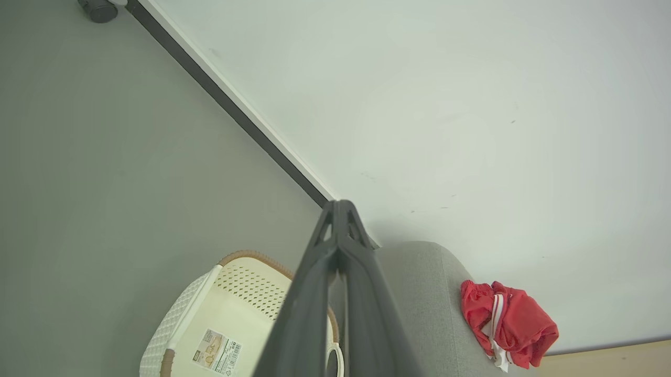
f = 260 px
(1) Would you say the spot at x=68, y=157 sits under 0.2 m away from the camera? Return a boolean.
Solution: false
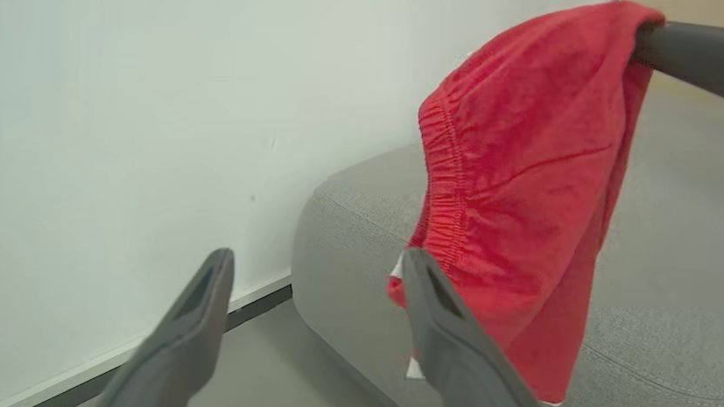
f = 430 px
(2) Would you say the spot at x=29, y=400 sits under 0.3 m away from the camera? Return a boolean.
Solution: false
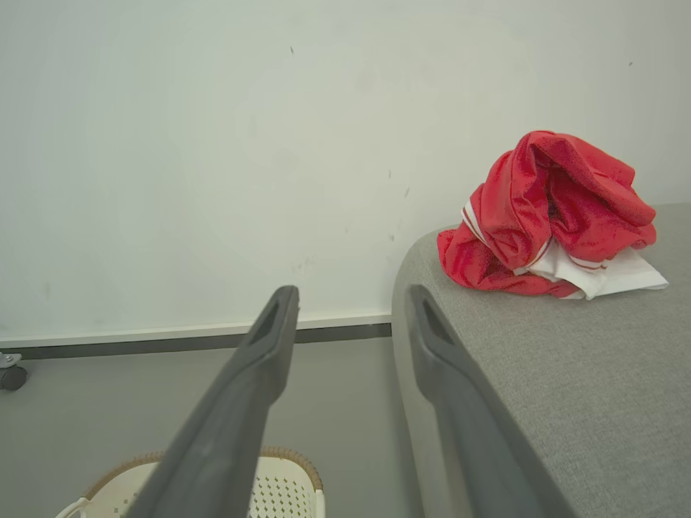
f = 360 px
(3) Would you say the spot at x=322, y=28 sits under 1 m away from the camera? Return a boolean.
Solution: true
